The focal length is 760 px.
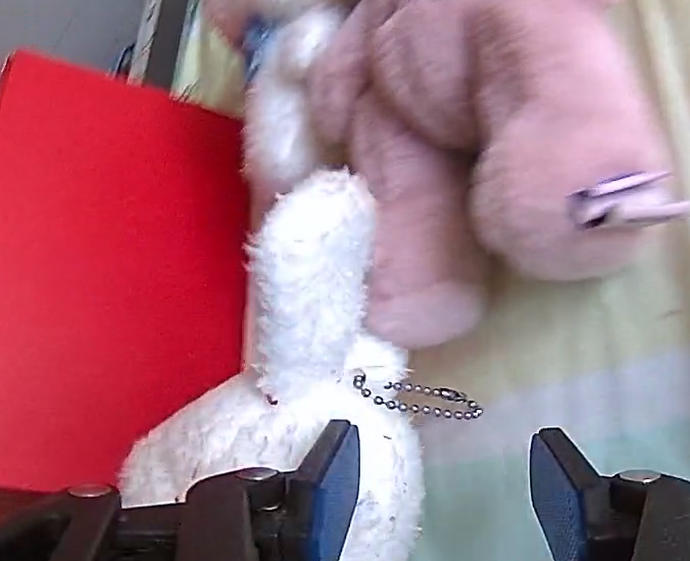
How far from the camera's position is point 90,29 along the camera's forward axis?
3.046 feet

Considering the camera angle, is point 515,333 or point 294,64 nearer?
point 515,333

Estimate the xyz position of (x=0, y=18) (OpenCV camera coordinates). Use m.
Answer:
(-0.464, -0.336, 0.895)

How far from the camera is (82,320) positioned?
1.022 feet

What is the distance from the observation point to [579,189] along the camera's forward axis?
0.512 ft

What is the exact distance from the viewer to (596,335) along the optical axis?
17.6 cm

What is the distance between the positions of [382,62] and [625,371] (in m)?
0.103

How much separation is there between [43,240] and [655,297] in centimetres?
25.0

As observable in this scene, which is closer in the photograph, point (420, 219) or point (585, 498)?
point (585, 498)

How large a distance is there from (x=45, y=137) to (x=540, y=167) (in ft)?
0.807

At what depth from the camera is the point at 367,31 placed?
0.693 feet

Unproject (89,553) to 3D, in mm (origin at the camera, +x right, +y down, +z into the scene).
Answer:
(-29, 30, 77)

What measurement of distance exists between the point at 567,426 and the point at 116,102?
0.267 meters

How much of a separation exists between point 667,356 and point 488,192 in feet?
0.178

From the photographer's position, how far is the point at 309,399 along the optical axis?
167mm

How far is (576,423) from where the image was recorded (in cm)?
17.7

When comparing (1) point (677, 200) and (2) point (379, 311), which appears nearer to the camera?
(1) point (677, 200)

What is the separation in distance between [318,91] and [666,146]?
0.109 m

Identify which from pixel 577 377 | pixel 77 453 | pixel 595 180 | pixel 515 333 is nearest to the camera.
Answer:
pixel 595 180

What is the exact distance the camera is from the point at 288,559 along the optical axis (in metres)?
0.099

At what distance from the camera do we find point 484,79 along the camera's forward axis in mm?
175

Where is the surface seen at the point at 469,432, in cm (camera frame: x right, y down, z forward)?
(3.4, 4.3, 21.0)

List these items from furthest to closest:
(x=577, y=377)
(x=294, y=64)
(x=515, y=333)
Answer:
(x=294, y=64), (x=515, y=333), (x=577, y=377)
